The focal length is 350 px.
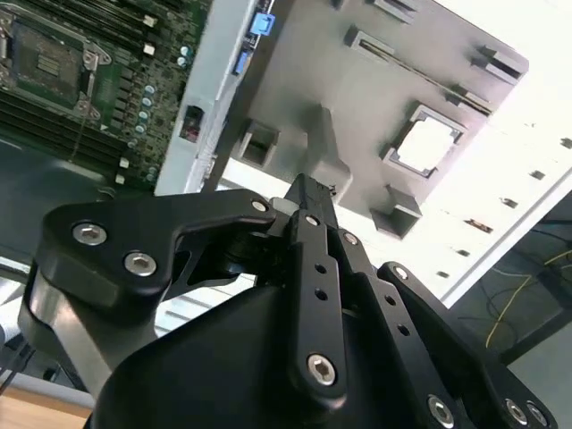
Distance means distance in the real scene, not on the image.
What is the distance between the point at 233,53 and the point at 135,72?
0.19 m

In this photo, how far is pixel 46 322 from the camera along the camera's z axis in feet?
0.25

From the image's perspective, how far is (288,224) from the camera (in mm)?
119

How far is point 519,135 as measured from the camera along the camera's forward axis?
35.6cm

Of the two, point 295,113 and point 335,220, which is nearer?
point 335,220

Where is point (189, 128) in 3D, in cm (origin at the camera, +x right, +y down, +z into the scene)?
(-5.2, -4.6, 19.0)

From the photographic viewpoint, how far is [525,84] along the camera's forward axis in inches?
12.96

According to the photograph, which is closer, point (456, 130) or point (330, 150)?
point (330, 150)

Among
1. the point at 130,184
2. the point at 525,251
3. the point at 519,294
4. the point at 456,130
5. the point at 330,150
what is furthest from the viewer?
the point at 519,294

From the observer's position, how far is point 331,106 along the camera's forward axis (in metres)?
0.34

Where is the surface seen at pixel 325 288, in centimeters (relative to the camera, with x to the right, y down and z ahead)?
(1.0, 1.8, 8.6)

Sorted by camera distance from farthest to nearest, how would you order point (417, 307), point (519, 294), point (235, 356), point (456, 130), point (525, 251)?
point (519, 294) → point (525, 251) → point (456, 130) → point (417, 307) → point (235, 356)

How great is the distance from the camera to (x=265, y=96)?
338 mm

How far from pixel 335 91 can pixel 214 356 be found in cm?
30.9

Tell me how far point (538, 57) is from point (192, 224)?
0.37 meters

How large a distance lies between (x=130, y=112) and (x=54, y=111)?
74mm

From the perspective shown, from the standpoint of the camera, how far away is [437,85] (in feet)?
1.07

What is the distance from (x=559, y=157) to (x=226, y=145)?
13.61 inches

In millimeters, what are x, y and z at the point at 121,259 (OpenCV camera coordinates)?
(-32, 9, 70)

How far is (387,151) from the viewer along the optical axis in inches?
13.90

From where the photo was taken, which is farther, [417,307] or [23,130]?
[23,130]

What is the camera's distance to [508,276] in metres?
1.48

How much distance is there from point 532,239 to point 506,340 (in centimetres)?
62.1
